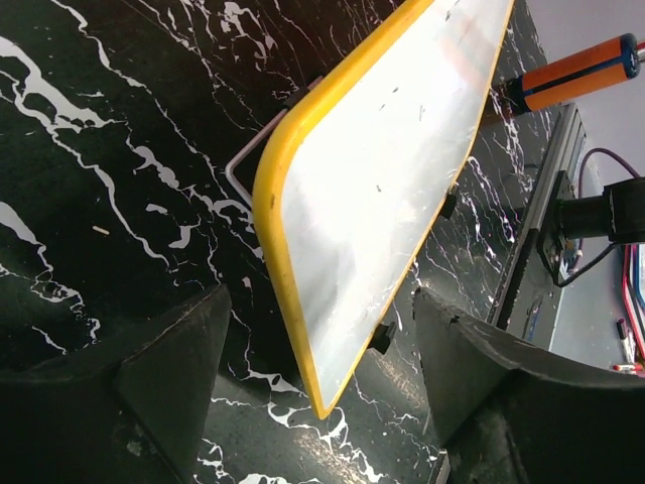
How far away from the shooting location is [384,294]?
0.888 ft

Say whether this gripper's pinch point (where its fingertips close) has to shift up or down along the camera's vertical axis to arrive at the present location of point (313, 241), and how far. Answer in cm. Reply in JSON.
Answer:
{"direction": "up", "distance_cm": 2.1}

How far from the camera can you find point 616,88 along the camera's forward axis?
2.405 feet

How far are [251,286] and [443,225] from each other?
0.777 ft

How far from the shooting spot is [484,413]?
77mm

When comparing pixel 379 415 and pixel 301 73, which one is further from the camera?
pixel 379 415

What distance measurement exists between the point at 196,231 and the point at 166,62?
0.098 meters

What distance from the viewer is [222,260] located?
0.234 m

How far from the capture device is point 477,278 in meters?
0.442

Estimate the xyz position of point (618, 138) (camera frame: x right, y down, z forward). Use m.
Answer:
(0.604, -0.220, 0.797)

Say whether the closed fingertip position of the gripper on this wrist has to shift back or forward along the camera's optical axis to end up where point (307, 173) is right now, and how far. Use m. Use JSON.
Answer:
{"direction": "back", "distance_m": 0.046}

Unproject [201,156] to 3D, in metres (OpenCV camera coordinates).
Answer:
(-0.073, -0.052, 0.231)

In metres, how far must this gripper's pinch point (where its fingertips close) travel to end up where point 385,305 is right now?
0.149

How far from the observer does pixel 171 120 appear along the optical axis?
0.222m

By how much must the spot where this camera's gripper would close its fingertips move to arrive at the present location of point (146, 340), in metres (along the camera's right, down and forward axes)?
(-0.041, 0.004, -0.055)

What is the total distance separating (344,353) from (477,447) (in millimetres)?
150

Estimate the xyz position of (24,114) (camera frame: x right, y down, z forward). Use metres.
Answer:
(-0.135, -0.059, 0.176)

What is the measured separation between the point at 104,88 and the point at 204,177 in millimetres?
67

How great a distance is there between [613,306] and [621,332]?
0.212 ft

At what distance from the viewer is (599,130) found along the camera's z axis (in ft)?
2.629

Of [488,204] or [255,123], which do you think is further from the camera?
[488,204]

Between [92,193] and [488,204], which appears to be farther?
[488,204]

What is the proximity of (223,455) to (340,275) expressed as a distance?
13.9cm

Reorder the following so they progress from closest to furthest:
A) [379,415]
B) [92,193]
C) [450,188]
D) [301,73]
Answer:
1. [92,193]
2. [301,73]
3. [379,415]
4. [450,188]

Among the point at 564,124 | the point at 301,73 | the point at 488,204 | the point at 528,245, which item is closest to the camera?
the point at 301,73

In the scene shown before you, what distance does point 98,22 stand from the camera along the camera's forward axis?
0.657 ft

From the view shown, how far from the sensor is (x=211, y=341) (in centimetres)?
12.4
